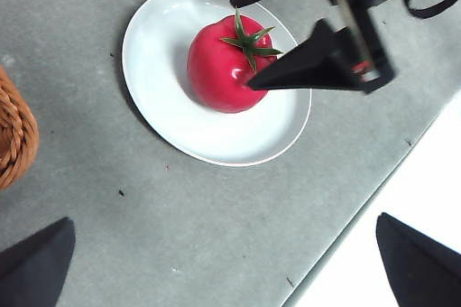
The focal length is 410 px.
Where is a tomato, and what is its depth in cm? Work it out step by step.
Location: (231, 50)
Endpoints: (209, 107), (253, 19)
Size in pixels = √((253 - 209)² + (107 - 19)²) = 98 px
Real size ≈ 8.6 cm
Distance from the camera = focal length · real size / size in pixels = 410 · 8.6 / 98 = 36.0 cm
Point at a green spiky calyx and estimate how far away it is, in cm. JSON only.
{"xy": [247, 41], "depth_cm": 33.5}
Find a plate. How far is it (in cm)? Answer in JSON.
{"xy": [247, 138], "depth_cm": 38.0}
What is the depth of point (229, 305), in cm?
32.3
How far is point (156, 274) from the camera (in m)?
0.310
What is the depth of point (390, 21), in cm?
53.2
